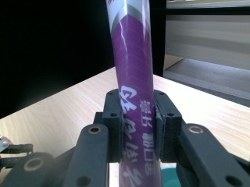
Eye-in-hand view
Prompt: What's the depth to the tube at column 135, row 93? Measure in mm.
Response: 83 millimeters

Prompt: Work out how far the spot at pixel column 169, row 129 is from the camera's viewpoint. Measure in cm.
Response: 7.7 centimeters

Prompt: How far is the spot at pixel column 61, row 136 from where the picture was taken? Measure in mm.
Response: 392 millimeters

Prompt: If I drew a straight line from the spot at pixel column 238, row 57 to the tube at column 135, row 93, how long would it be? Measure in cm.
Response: 144.2 centimeters

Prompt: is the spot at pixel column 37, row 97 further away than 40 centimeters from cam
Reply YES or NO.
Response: YES

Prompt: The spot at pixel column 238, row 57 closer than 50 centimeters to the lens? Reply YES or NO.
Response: NO

